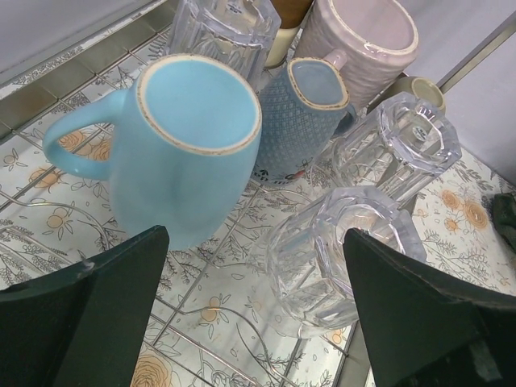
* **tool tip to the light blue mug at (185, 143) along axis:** 1.8 cm
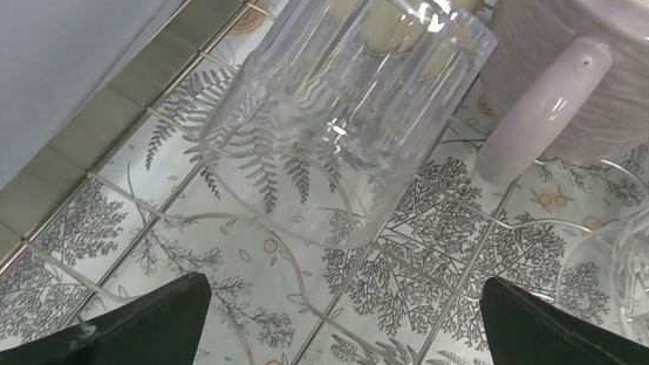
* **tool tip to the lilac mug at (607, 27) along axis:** 5.2 cm
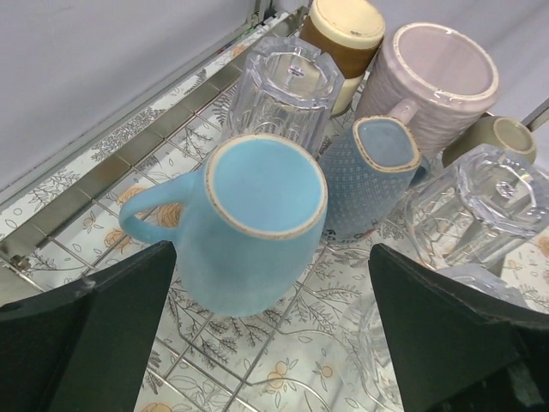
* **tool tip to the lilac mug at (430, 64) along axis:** 17.3 cm
